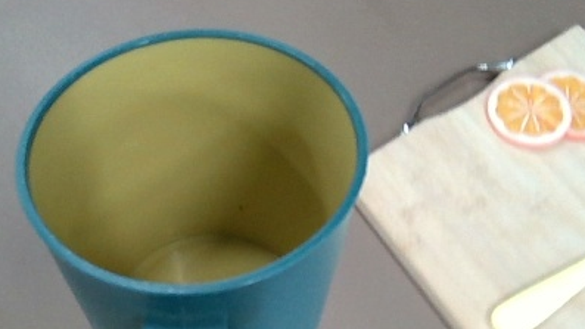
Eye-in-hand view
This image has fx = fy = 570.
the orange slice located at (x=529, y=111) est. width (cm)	5.9
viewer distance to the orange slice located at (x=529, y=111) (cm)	41.4
